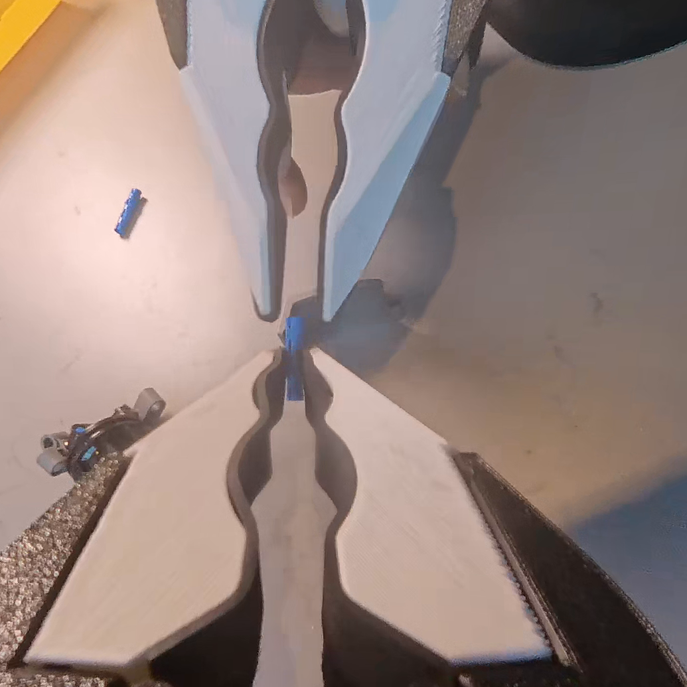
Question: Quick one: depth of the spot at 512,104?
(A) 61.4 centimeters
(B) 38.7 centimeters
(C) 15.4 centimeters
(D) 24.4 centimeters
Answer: D

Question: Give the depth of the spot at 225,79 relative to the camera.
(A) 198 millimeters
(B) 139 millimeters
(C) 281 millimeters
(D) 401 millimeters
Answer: B

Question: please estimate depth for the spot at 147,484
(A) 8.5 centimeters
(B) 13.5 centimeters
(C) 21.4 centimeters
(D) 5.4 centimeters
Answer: A

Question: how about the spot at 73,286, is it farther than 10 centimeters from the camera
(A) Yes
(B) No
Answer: A

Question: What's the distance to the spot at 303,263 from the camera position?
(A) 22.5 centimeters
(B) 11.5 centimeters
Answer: A

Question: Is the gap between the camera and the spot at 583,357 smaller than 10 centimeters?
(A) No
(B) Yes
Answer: A

